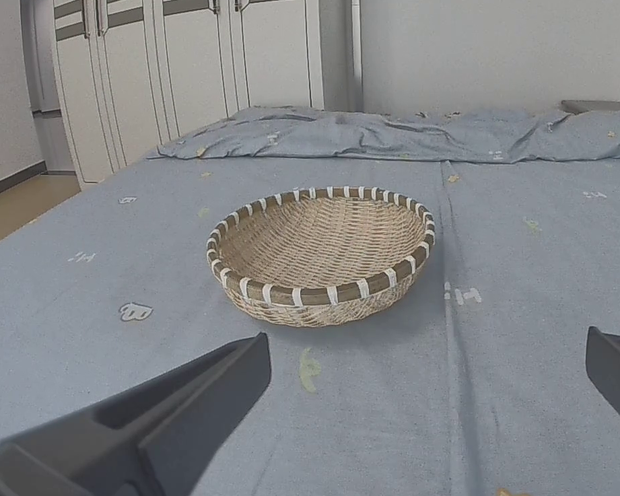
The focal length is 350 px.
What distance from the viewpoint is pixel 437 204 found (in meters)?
0.594

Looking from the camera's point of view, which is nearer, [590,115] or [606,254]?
[606,254]

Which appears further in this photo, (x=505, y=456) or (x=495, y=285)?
(x=495, y=285)

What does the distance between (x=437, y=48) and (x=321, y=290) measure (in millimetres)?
1704

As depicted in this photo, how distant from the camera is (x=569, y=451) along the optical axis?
211 mm

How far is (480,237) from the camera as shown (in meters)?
0.484

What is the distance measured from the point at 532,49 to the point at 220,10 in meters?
1.539

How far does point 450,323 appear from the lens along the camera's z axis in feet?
1.159

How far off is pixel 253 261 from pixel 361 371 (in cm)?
22.6

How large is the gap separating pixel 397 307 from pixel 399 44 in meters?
1.645

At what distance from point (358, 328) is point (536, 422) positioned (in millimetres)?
199

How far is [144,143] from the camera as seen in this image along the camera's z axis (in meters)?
1.722

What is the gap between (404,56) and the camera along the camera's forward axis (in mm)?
1588

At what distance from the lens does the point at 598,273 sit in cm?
36.0

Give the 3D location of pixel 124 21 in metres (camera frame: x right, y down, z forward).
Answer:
(-0.946, -0.968, 1.413)

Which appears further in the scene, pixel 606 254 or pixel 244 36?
pixel 244 36

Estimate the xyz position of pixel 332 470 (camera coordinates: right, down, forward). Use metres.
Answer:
(0.007, 0.170, 0.258)

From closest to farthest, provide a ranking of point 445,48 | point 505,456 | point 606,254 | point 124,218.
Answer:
1. point 505,456
2. point 606,254
3. point 124,218
4. point 445,48

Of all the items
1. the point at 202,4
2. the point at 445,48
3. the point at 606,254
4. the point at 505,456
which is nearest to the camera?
the point at 505,456

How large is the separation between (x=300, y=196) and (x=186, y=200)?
1.079ft

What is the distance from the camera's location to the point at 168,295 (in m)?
0.484

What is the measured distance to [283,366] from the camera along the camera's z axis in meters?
0.357

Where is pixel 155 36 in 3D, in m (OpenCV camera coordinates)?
(-0.753, -0.883, 1.405)
